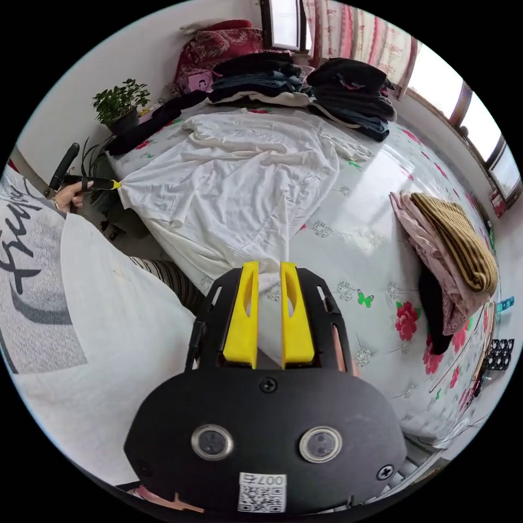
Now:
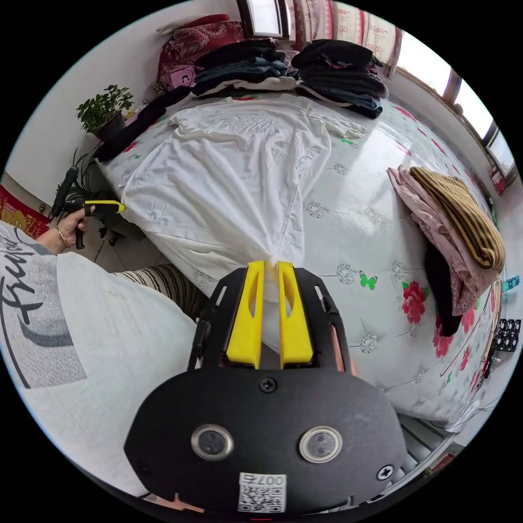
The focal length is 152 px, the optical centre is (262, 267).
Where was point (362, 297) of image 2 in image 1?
[358, 314]
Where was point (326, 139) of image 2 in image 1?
[334, 161]
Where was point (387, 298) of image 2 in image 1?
[382, 316]
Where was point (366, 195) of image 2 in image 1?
[368, 218]
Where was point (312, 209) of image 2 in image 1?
[318, 228]
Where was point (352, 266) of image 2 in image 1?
[351, 285]
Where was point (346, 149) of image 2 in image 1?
[352, 172]
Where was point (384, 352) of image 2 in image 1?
[376, 366]
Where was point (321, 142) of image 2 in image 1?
[330, 163]
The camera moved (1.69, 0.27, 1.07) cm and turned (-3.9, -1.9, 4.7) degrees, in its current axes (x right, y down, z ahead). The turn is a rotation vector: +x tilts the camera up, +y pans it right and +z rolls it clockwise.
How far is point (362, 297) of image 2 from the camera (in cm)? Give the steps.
In image 1: (358, 314)
Lens distortion: too large to triangulate
Estimated depth ~ 20.7 cm
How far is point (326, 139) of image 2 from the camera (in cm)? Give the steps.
In image 1: (334, 161)
Lens distortion: too large to triangulate
Estimated depth ~ 29.1 cm
